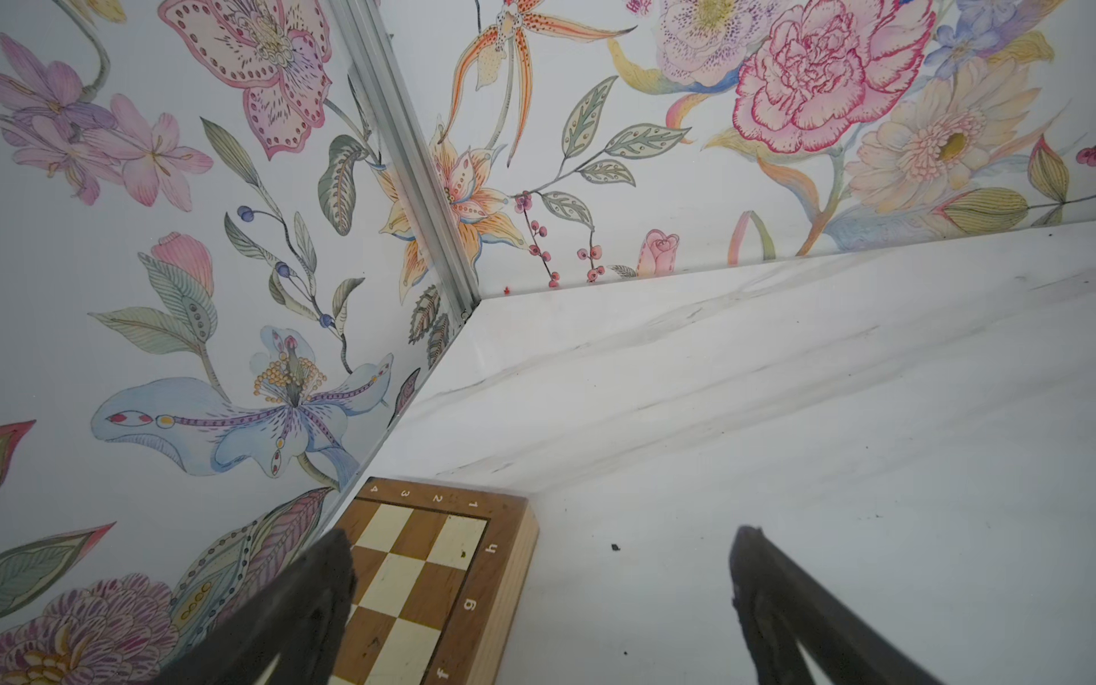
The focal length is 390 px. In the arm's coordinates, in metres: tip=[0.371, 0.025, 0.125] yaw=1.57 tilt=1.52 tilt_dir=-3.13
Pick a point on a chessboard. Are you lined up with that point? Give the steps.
Chessboard: pixel (438, 569)
Going straight down, the gripper lands: below the image
Gap right in the image ≈ -0.078 m
Gap up in the image ≈ 0.058 m
Image right, in the arm's axes = (cos(yaw), sin(yaw)) = (cos(1.57), sin(1.57)) = (0.001, 1.000)
Image up, in the arm's axes = (-sin(yaw), cos(yaw)) = (-1.000, 0.001)
Move = gap right * image right + gap up * image up = -0.078 * (0.001, 1.000) + 0.058 * (-1.000, 0.001) = (-0.058, -0.078) m
Target = tip + move = (0.371, 0.025) + (-0.058, -0.078) = (0.313, -0.053) m
Length of the move = sqrt((-0.058)^2 + (-0.078)^2) = 0.097 m
Lined up (within 0.02 m)? 0.097 >= 0.02, so no
